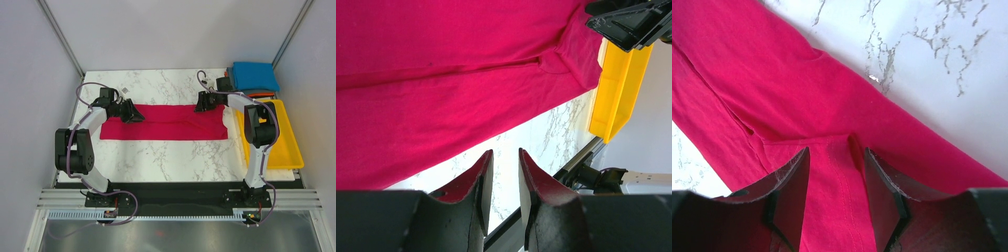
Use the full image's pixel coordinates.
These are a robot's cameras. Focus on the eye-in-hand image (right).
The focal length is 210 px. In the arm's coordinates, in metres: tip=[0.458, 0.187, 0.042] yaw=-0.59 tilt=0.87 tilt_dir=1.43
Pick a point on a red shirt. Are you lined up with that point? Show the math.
Red shirt: at (777, 79)
Going straight down, the gripper lands at: (842, 152)
Offset right in the image ≈ -0.073 m
Offset up in the image ≈ 0.061 m
Image right, in the arm's axes = (cos(yaw), sin(yaw)) = (cos(-0.59), sin(-0.59)) = (0.831, -0.556)
Image up, in the arm's axes = (-sin(yaw), cos(yaw)) = (0.556, 0.831)
Move = offset right * image right + offset up * image up = -0.073 * (0.831, -0.556) + 0.061 * (0.556, 0.831) = (-0.027, 0.091) m
Goal = tip + move = (0.458, 0.187) + (-0.027, 0.091) = (0.431, 0.278) m
Length of the move = sqrt((-0.027)^2 + 0.091^2) = 0.095 m
Lined up (within 0.02 m)? 0.095 >= 0.02, so no
